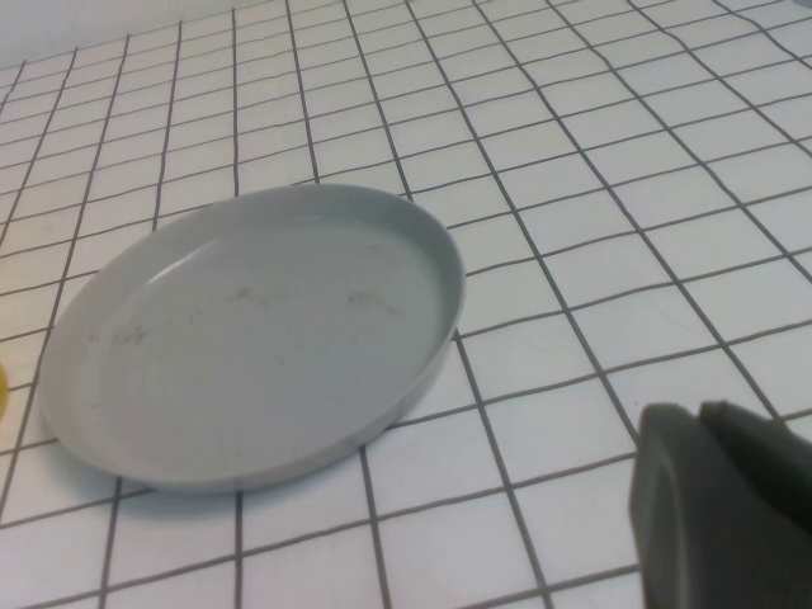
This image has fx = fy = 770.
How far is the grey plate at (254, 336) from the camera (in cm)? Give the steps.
Actual size: about 18.8 cm
Edges: (42, 405), (464, 277)
Apparent size = sqrt((464 - 42)^2 + (405 - 277)^2) = 441 px
Distance from the camera = focal length * actual size / apparent size = 770 * 18.8 / 441 = 32.8 cm
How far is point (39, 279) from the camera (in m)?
0.427
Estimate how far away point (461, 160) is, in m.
0.440
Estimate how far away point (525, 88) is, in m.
0.489
